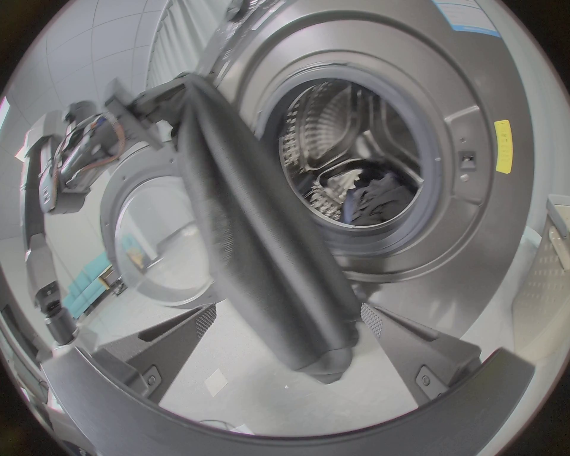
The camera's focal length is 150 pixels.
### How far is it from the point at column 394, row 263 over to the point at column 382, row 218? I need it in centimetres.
The 3D distance between the point at column 394, row 263 and the point at column 382, row 218 comes to 12.5 cm.

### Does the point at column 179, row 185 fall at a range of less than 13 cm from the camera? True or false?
false

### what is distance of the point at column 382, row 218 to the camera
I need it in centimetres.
The distance between the camera and the point at column 382, row 218 comes out to 31.7 cm.

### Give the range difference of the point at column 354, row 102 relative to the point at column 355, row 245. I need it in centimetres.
The range offset of the point at column 354, row 102 beyond the point at column 355, row 245 is 6.5 cm.

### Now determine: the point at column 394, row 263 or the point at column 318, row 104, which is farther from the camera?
Between the point at column 394, row 263 and the point at column 318, row 104, the more distant from the lens is the point at column 318, row 104.

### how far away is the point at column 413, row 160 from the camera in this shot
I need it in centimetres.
The point at column 413, row 160 is at a depth of 33.5 cm.

